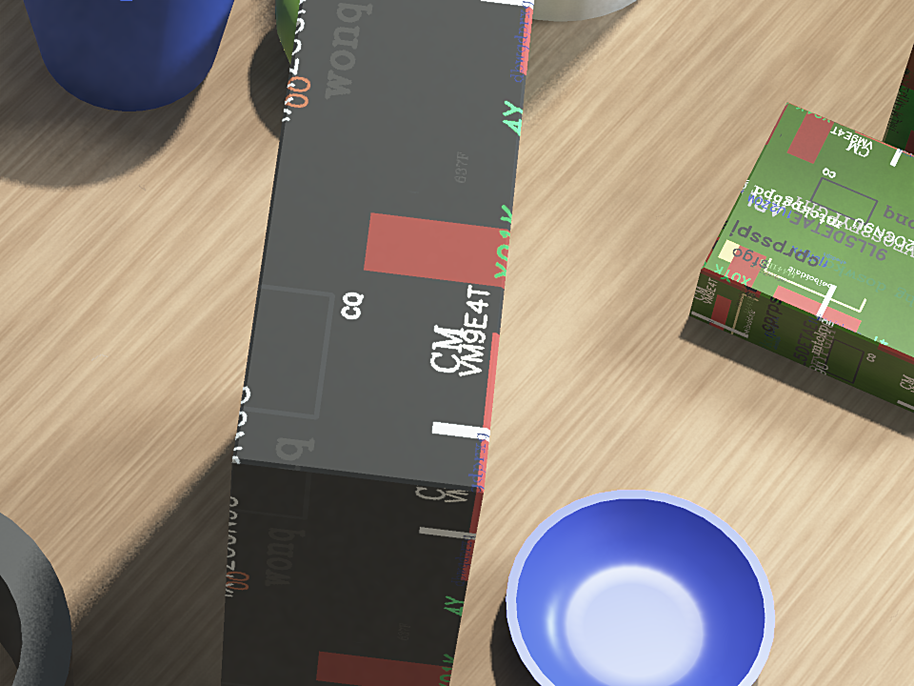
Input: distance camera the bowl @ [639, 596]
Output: 104.8 centimeters from the camera.
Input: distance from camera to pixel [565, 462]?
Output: 107.5 centimeters.
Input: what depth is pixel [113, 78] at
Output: It's roughly 111.0 centimeters from the lens.
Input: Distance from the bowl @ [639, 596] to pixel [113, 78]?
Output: My estimate is 24.2 centimeters.
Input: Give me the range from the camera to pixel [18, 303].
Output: About 109.0 centimeters from the camera.
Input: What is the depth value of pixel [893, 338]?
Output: About 107.4 centimeters.
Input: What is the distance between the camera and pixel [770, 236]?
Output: Roughly 109.1 centimeters from the viewpoint.
